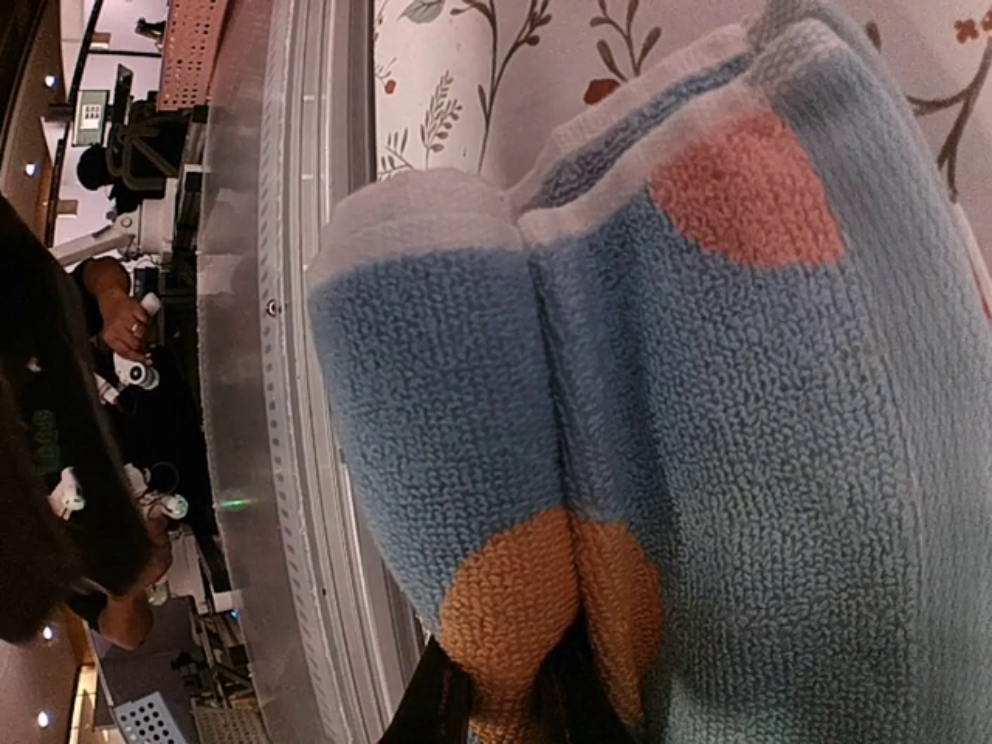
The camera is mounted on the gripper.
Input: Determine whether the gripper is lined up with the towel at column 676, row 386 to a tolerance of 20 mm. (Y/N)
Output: N
